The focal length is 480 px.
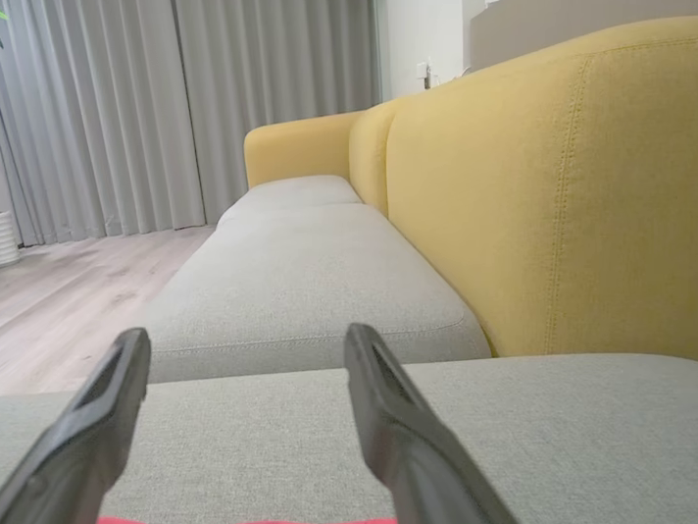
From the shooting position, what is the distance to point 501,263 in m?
0.709

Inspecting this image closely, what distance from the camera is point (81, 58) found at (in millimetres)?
3471

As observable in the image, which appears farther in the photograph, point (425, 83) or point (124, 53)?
point (124, 53)

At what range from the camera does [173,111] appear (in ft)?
11.931

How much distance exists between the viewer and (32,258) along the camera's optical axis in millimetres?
3162

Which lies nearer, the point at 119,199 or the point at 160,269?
the point at 160,269

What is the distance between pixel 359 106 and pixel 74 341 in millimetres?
2830

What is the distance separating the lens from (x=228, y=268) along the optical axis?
3.109ft

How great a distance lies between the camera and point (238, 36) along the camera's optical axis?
141.20 inches

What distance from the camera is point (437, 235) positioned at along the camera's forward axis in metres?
1.040

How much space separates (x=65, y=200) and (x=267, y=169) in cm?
197.9

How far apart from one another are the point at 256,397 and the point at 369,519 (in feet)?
0.589

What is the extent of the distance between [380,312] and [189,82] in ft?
11.351

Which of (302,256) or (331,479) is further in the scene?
(302,256)

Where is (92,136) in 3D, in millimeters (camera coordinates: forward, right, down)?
(3602, -2017, -1015)

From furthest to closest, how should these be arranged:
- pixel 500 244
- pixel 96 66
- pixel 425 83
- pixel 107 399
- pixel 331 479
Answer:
pixel 96 66 → pixel 425 83 → pixel 500 244 → pixel 331 479 → pixel 107 399

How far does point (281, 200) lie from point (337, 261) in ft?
3.694

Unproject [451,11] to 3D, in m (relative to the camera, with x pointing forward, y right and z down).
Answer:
(1.950, 0.358, -0.911)

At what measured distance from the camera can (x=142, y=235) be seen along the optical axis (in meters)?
3.632

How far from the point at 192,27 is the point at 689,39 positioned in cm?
363.3

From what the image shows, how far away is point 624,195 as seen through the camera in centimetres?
58.9

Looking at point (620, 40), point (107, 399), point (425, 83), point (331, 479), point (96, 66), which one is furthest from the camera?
point (96, 66)

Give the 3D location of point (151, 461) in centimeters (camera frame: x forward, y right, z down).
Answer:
(33.2, -14.6, 15.0)
